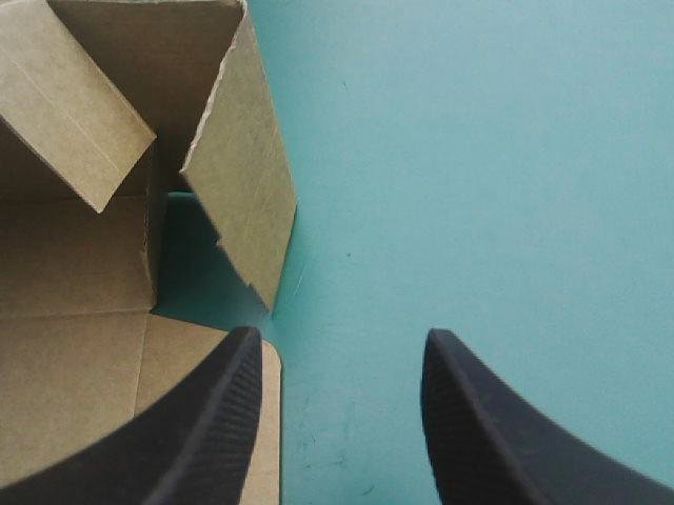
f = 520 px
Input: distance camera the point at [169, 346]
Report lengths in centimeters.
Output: 36.3
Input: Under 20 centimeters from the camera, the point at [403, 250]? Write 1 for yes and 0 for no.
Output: 0
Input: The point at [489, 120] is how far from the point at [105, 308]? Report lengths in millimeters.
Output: 340
